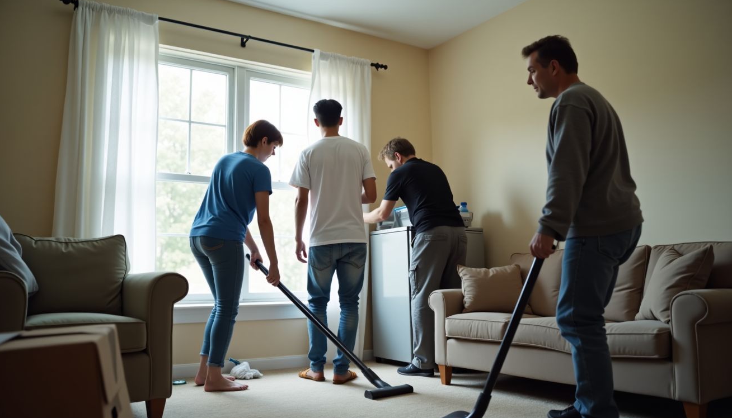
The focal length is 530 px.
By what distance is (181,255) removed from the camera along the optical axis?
3.71 m

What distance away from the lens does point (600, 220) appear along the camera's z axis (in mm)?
1807

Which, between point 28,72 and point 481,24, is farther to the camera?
point 481,24

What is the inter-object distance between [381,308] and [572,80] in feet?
8.07

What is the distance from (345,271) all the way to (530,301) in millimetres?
1161

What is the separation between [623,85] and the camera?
3.35 metres

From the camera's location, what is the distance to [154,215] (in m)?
3.41

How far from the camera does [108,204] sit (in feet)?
10.7

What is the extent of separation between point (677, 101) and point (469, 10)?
181cm

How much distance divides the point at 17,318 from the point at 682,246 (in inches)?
118

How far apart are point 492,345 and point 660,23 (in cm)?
216

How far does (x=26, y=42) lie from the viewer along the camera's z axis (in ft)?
10.7

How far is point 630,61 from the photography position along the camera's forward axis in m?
3.32

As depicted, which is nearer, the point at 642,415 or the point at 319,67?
the point at 642,415

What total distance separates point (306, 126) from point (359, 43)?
923 mm

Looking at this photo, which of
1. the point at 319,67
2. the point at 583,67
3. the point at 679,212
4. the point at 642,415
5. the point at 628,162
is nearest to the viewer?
the point at 628,162

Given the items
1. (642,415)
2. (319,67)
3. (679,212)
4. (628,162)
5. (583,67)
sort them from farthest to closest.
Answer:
(319,67), (583,67), (679,212), (642,415), (628,162)

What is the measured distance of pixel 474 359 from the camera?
2916 mm

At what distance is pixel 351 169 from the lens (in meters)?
3.16

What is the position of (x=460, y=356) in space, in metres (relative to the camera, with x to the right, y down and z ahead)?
(0.53, 0.84, 3.00)

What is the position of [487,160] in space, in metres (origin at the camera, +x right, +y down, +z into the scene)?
(0.98, -0.39, 4.29)

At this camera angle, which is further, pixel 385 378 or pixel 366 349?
pixel 366 349

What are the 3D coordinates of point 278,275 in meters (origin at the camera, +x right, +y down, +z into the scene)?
(-0.48, 0.37, 2.94)
